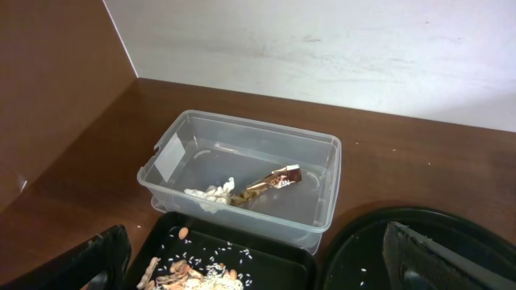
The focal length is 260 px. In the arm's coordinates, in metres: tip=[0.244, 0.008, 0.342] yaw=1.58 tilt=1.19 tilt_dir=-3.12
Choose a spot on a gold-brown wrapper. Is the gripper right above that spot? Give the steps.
Gold-brown wrapper: pixel (284, 176)
Spot straight below the gripper: below the image
Gap right in the image ≈ 0.038 m
Gap up in the image ≈ 0.253 m
Image right, in the arm's axes = (cos(yaw), sin(yaw)) = (cos(1.58), sin(1.58)) = (-0.009, 1.000)
Image up, in the arm's axes = (-sin(yaw), cos(yaw)) = (-1.000, -0.009)
Move = gap right * image right + gap up * image up = 0.038 * (-0.009, 1.000) + 0.253 * (-1.000, -0.009) = (-0.253, 0.036) m
Goal = tip + move = (0.244, 0.008) + (-0.253, 0.036) = (-0.009, 0.044) m
Length of the move = sqrt((-0.253)^2 + 0.036^2) = 0.256 m
Lined up (within 0.02 m)? 0.256 >= 0.02, so no
